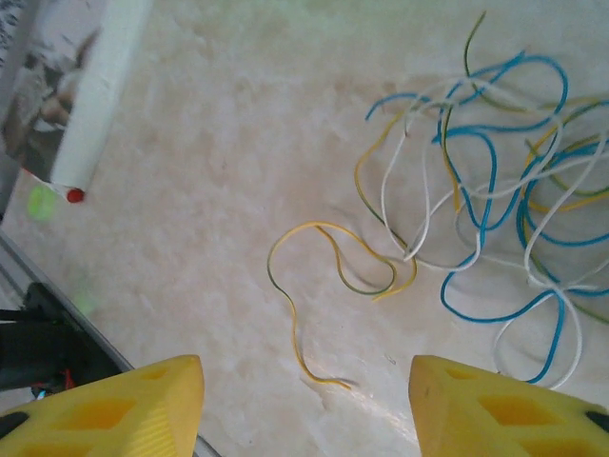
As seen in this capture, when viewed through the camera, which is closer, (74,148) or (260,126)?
(260,126)

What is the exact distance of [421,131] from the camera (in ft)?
0.73

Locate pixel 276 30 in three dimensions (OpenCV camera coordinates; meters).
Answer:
(-0.023, -0.161, 0.297)

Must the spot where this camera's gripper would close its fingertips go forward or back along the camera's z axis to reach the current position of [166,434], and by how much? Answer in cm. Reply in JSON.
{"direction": "back", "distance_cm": 2.3}

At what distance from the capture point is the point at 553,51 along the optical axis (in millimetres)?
191

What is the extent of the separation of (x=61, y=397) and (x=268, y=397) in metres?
0.20

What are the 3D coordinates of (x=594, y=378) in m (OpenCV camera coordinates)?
(0.128, 0.065, 0.164)

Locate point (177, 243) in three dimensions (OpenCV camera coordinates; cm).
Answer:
(-11.0, 0.9, 32.2)

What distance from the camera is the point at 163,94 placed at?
365 mm

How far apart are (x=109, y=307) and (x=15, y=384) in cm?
10.0

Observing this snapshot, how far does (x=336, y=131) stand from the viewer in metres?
0.25

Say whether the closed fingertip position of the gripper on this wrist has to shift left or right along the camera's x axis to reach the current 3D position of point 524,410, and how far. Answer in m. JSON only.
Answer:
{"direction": "right", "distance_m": 0.041}

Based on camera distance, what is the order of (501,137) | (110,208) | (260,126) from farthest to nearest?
(110,208)
(260,126)
(501,137)

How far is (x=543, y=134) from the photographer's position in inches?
7.40

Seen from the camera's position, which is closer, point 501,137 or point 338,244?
point 501,137

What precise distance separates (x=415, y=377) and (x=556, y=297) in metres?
0.12

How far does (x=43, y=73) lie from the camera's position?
426mm

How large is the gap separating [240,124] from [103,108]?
19.5 cm

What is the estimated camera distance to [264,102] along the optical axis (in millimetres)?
293

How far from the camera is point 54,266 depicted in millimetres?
429

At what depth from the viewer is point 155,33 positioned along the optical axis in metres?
0.39

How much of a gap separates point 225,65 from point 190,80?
43mm

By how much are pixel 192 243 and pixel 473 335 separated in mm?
221

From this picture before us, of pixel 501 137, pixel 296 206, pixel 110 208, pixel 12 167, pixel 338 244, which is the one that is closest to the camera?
pixel 501 137

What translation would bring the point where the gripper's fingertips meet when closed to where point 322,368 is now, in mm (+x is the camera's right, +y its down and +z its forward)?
(10, 50, 141)

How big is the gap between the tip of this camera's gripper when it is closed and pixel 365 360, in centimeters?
13.8

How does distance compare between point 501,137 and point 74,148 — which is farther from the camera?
point 74,148
